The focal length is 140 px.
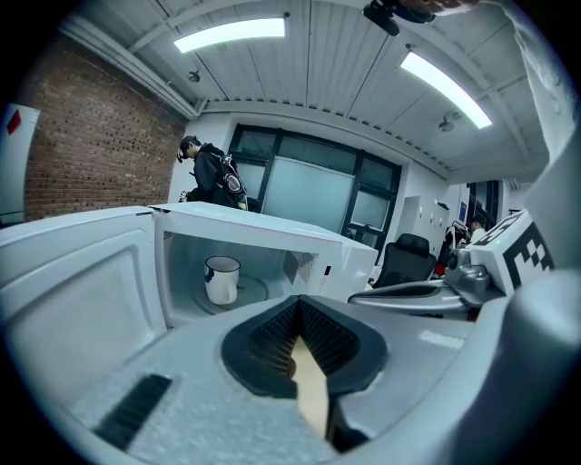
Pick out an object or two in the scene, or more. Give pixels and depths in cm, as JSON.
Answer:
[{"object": "cup", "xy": [221, 279], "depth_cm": 24.5}]

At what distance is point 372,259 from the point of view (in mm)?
279

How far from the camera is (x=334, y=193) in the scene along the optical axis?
8.185ft

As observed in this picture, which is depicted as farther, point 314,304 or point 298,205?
point 298,205

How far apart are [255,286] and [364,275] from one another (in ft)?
0.99

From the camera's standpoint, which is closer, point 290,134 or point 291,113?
point 291,113

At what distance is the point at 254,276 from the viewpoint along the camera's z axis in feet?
1.44

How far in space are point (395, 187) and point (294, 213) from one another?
7.088 feet

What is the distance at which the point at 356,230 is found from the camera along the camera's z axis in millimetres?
2572

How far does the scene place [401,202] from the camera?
2.19 meters

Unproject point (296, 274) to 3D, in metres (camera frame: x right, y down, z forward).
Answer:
(0.010, 0.112, 0.344)

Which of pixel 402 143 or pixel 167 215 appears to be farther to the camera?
pixel 402 143

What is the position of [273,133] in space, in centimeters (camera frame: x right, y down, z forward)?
(-37.6, -195.5, 236.4)

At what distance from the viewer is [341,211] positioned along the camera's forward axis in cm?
253.5

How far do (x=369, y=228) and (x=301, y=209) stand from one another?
1.42m

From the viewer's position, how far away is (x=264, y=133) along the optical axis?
2.39 m

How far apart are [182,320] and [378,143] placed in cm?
303.9

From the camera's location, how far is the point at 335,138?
7.343 ft
